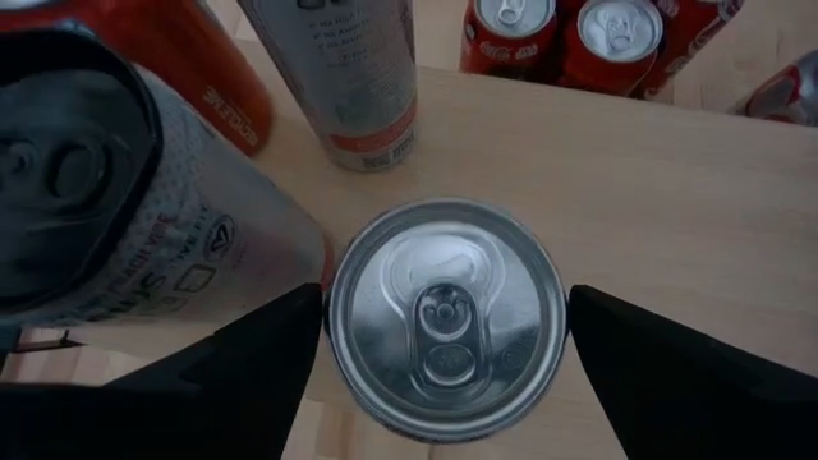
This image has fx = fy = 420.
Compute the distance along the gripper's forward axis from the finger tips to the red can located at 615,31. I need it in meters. About 0.202 meters.
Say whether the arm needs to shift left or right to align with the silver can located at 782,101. Right, judging by the image.
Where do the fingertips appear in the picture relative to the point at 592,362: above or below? In the picture, the fingertips are above the point at 592,362.
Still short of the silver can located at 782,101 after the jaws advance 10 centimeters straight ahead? yes
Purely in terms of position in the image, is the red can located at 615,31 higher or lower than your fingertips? In the image, the red can located at 615,31 appears higher than the fingertips.
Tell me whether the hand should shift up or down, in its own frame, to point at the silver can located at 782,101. Shift up.
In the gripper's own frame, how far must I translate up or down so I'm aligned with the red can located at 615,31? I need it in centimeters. It's 8.8 centimeters up in the gripper's frame.
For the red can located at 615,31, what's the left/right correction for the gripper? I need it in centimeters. Around 12.3 centimeters right.
